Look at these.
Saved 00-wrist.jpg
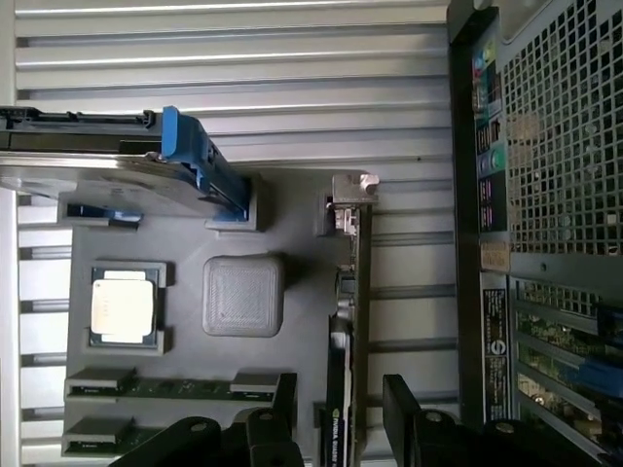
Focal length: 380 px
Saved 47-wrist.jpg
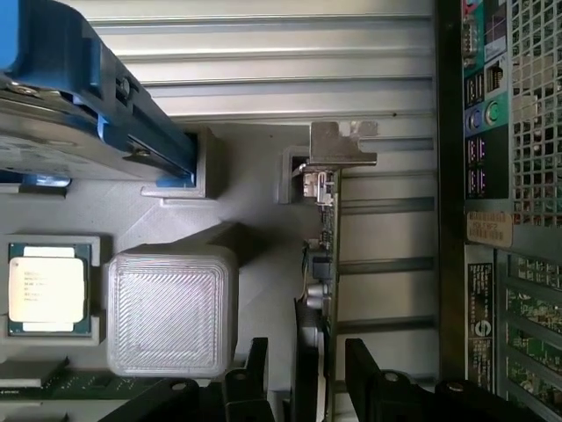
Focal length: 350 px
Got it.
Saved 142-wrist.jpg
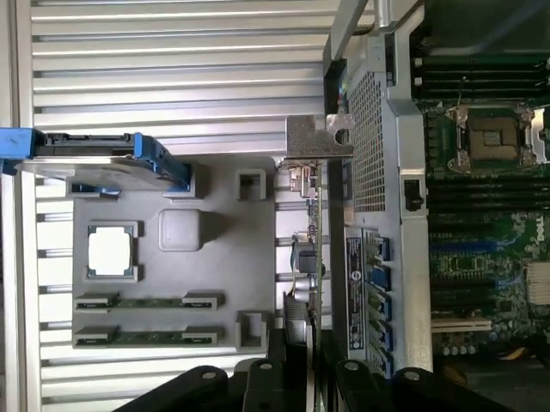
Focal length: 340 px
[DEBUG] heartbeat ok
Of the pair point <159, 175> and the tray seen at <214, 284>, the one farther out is the tray seen at <214, 284>.
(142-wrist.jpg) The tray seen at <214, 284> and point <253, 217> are 3.3 inches apart.
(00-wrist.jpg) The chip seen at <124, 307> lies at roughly 10.3 inches from the camera.
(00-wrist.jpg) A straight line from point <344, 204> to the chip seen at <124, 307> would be 7.2 inches long.
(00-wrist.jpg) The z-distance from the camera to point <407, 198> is 11.2 inches.
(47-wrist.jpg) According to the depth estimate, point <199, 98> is 8.6 inches from the camera.
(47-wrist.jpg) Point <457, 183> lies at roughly 8.2 inches from the camera.
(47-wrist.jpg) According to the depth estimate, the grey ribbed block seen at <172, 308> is 3.0 inches from the camera.
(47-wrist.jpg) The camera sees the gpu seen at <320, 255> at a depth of 6.1 inches.
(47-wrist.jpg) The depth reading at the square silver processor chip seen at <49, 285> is 7.8 inches.
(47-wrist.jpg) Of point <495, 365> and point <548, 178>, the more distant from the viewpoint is point <495, 365>.
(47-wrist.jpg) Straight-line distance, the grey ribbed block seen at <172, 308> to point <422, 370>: 8.4 inches.
